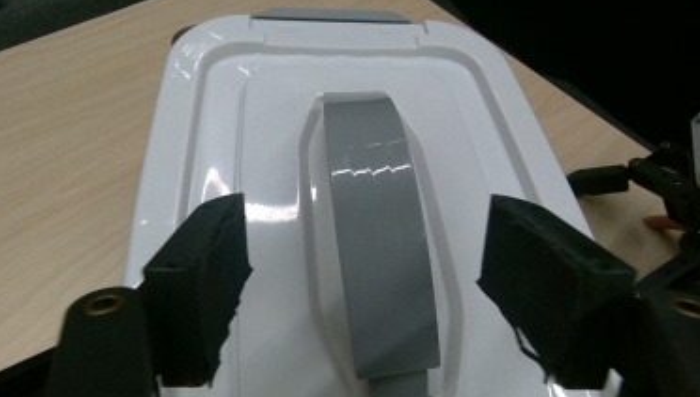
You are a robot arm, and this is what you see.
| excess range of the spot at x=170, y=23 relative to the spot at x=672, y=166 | 89mm. |
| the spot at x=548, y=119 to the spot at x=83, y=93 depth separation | 61mm. |
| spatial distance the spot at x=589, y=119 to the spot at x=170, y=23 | 418mm. |
